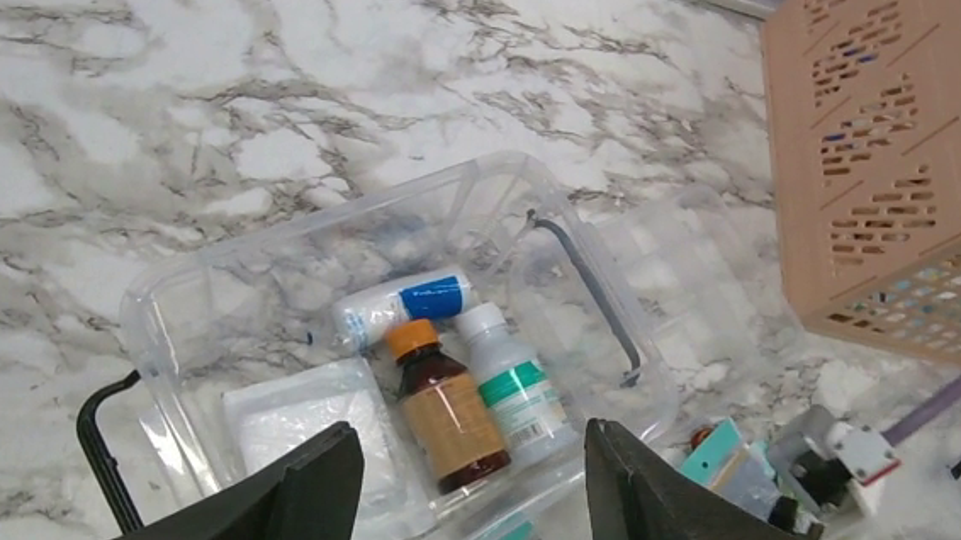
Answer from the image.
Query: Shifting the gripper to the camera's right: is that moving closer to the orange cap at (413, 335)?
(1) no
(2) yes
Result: (1) no
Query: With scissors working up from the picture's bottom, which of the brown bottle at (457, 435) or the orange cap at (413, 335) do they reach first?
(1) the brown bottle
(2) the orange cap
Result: (1) the brown bottle
